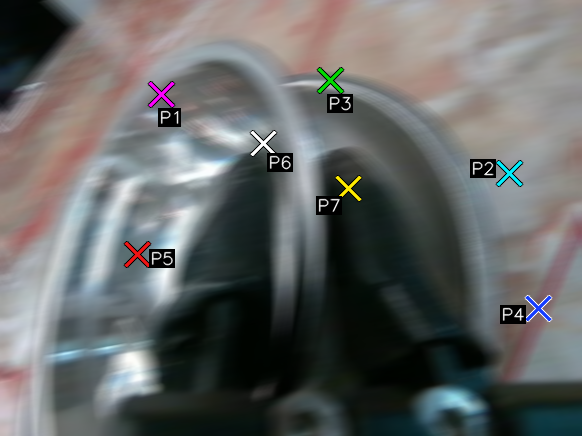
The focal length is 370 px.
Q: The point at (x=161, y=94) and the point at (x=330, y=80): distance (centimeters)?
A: Straight line: 6.4 cm.
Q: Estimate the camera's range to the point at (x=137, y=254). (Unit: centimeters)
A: The point at (x=137, y=254) sits about 16.7 cm away.
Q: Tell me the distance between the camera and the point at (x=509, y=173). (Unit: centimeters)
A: Roughly 12.2 cm from the viewpoint.
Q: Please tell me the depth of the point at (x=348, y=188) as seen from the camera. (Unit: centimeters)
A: Close to 7.2 cm.
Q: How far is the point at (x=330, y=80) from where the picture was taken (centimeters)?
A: I'd say 13.0 cm.
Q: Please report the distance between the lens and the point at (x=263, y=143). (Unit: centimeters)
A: The camera is 12.4 cm from the point at (x=263, y=143).
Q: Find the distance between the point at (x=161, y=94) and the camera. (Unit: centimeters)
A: Its depth is about 13.8 cm.
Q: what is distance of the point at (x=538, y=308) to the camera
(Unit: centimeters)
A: Approximately 9.8 cm.
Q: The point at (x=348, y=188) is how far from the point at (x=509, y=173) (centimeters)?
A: The distance is about 8.1 cm.
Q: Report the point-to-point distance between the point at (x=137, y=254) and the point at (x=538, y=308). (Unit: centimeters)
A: 15.5 cm or so.
